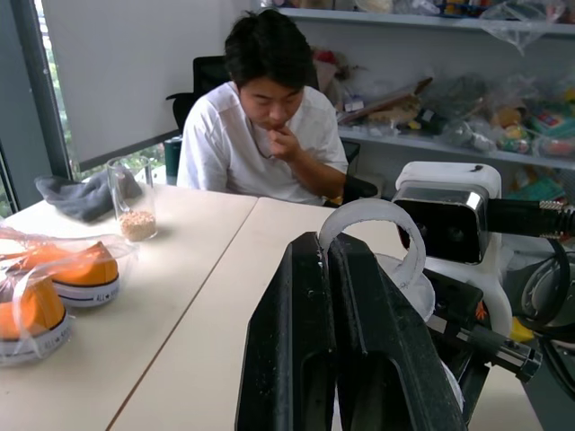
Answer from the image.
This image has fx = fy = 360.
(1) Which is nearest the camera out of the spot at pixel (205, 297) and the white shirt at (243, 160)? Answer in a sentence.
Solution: The spot at pixel (205, 297) is the nearer one.
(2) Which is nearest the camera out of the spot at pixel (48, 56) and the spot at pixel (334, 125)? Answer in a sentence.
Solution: The spot at pixel (48, 56) is the nearer one.
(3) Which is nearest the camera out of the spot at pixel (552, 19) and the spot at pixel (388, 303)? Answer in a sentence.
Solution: The spot at pixel (388, 303) is the nearer one.
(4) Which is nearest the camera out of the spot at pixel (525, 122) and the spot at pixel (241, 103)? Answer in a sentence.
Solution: The spot at pixel (241, 103) is the nearer one.
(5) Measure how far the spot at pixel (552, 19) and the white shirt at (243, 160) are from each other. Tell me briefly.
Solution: About 1.145 meters, straight-line.
